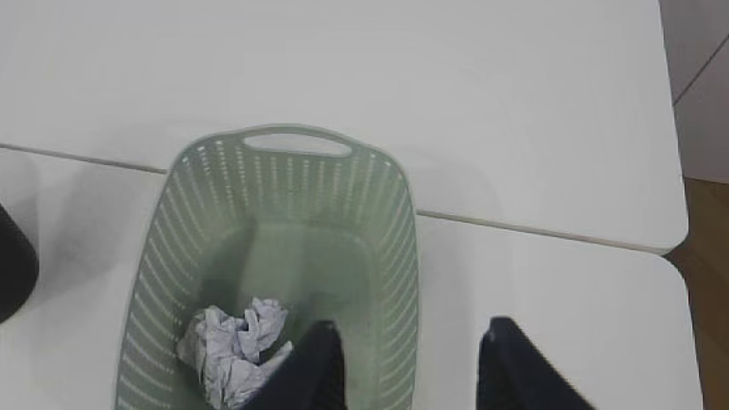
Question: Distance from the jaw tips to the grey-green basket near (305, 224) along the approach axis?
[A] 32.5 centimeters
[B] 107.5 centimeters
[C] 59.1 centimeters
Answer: A

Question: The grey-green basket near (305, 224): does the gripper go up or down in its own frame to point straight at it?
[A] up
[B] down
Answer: B

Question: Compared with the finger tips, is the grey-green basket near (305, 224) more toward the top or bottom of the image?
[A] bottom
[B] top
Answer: B

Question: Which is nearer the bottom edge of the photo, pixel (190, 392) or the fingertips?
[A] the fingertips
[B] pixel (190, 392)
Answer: B

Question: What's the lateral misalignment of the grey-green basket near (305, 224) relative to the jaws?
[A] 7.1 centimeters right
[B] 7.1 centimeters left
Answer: B

